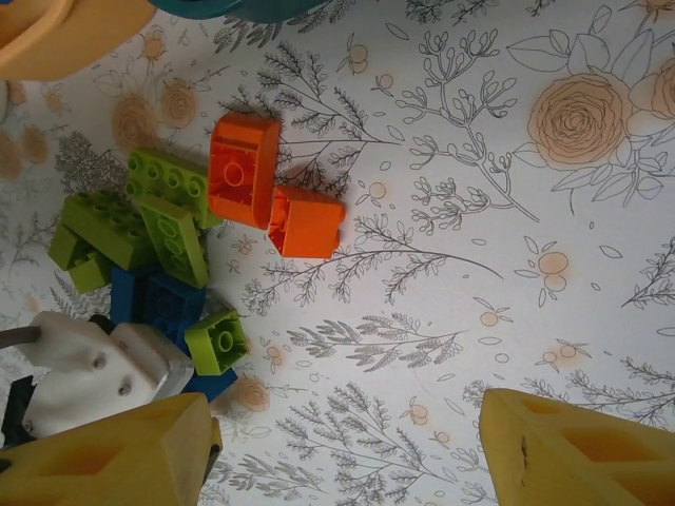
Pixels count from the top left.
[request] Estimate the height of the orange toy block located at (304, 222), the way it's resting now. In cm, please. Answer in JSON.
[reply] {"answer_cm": 3.2}
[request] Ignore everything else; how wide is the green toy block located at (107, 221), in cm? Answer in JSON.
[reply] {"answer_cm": 3.7}
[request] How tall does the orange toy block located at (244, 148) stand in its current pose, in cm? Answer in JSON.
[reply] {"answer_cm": 2.4}
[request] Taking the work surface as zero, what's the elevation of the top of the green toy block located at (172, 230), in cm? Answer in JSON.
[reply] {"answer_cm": 4.1}
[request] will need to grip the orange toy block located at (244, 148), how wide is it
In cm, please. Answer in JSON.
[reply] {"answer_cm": 3.6}
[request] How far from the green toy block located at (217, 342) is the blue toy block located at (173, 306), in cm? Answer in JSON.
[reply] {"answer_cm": 3.9}
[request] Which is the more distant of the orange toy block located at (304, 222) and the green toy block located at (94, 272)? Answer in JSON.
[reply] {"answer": "green toy block"}
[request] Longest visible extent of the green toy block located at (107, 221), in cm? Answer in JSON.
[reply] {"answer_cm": 6.9}
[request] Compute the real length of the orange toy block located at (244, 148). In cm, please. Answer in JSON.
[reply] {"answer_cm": 5.8}
